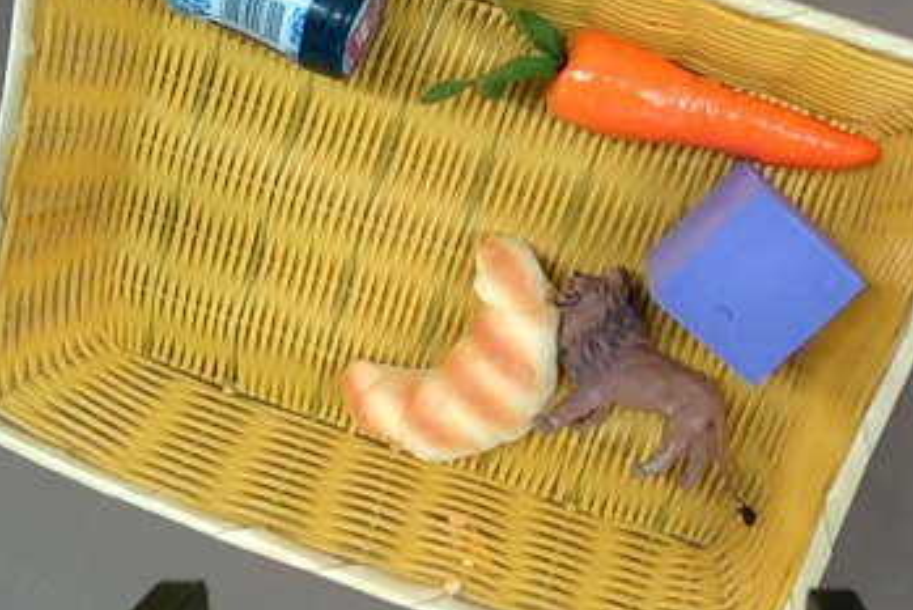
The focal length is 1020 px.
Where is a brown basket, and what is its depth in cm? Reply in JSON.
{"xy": [221, 223], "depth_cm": 48.0}
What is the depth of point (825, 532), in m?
0.414
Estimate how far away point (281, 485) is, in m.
0.468
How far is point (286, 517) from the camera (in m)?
0.456
